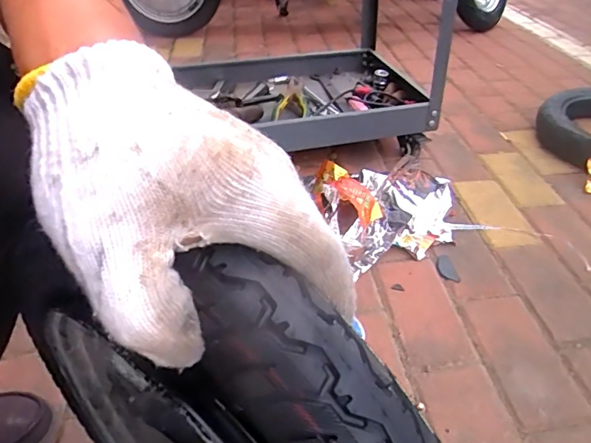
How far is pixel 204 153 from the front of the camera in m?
0.170

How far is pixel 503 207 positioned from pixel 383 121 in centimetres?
27.5

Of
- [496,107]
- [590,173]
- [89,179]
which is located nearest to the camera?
[89,179]

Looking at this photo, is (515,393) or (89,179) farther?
(515,393)

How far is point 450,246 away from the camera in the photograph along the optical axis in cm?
75.5

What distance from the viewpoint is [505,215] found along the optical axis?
2.709 ft

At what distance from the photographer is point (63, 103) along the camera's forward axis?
0.580 feet

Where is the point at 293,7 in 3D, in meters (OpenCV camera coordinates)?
(-0.007, -0.960, 2.159)

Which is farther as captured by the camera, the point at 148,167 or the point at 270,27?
the point at 270,27

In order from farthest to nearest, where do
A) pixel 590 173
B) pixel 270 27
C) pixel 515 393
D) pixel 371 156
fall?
pixel 270 27, pixel 371 156, pixel 590 173, pixel 515 393

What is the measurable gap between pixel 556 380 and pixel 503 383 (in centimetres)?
7.0

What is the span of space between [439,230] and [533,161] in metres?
0.358

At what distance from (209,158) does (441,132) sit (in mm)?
1014

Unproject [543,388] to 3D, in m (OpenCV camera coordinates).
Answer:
(0.297, 0.201, 0.547)

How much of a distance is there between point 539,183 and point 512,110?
1.085 ft

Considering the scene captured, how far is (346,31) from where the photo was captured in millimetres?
1770

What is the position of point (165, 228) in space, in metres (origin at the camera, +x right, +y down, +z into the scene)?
(-0.045, 0.002, 0.168)

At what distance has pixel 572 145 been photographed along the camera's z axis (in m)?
0.948

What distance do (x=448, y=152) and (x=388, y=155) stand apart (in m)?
0.139

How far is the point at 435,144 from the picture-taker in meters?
1.059

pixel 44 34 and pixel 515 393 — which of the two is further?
pixel 515 393

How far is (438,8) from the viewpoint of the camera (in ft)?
6.591

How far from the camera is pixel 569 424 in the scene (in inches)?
20.13
